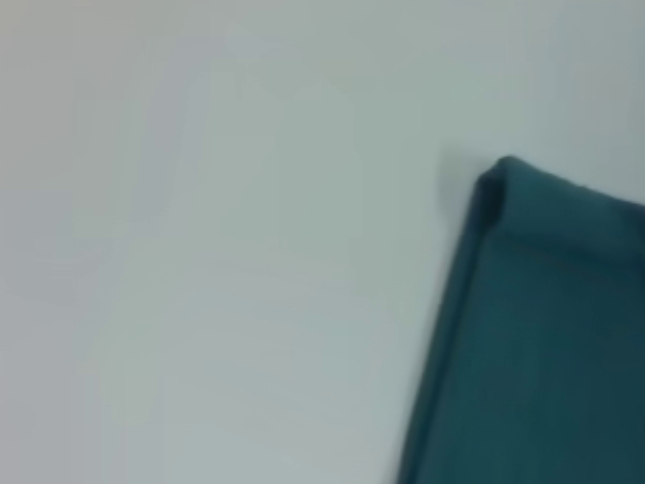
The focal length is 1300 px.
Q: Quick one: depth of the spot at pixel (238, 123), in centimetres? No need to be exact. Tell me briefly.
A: The distance from the camera to the spot at pixel (238, 123) is 29 cm.
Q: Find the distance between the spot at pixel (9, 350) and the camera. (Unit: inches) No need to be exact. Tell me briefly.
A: The spot at pixel (9, 350) sits 10 in from the camera.
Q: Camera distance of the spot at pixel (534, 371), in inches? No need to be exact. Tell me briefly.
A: The depth of the spot at pixel (534, 371) is 11 in.
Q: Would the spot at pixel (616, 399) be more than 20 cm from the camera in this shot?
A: Yes
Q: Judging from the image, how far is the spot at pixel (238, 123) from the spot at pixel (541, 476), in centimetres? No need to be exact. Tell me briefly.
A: Going straight from the spot at pixel (238, 123) to the spot at pixel (541, 476) covers 10 cm.
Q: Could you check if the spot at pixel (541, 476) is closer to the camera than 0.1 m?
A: No
